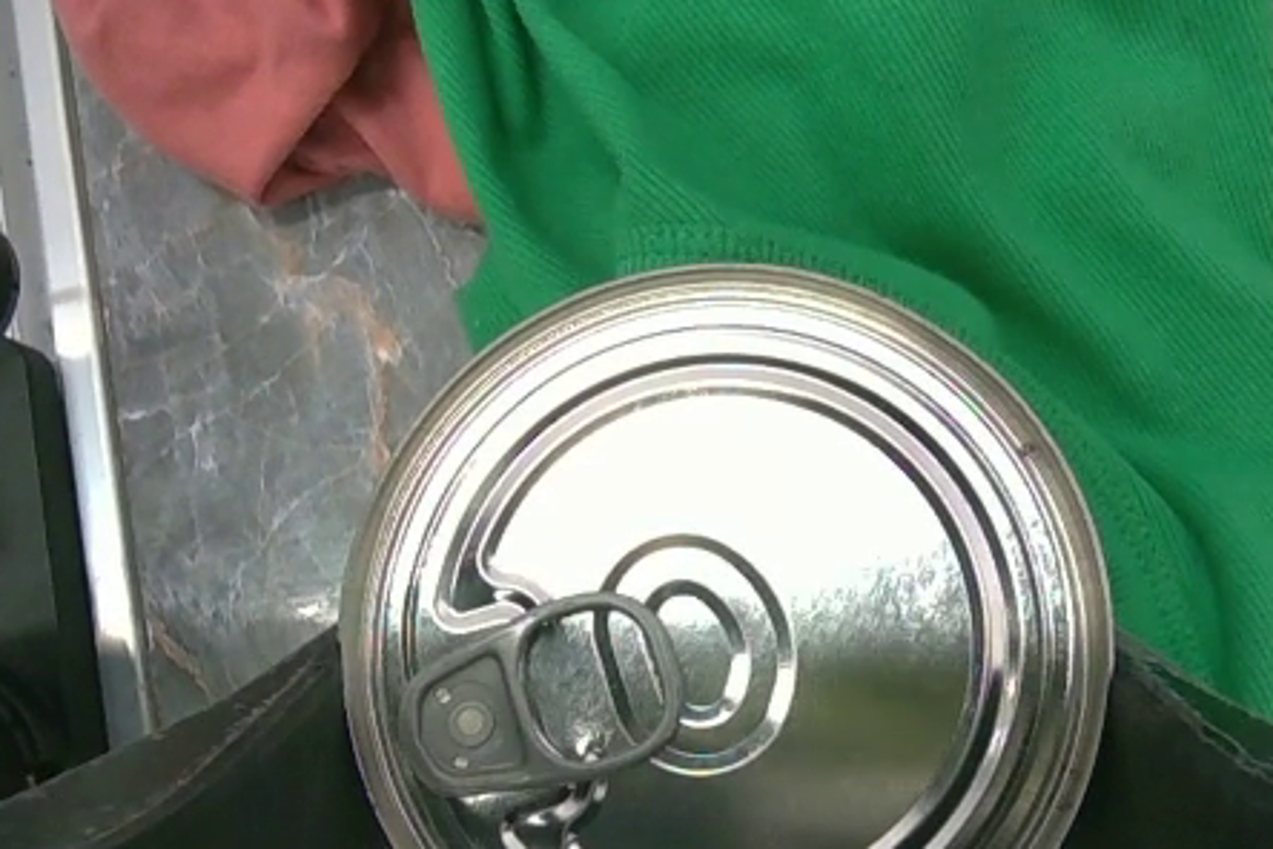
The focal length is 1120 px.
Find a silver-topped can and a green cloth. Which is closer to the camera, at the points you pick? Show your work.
Silver-topped can: at (729, 790), depth ≈ 12.0 cm
Green cloth: at (973, 173), depth ≈ 19.8 cm
Depths: 12.0 < 19.8
Closer: silver-topped can
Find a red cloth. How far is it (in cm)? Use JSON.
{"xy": [227, 30], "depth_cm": 22.6}
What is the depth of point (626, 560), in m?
0.123
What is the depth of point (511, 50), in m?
0.214
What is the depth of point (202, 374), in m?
0.251
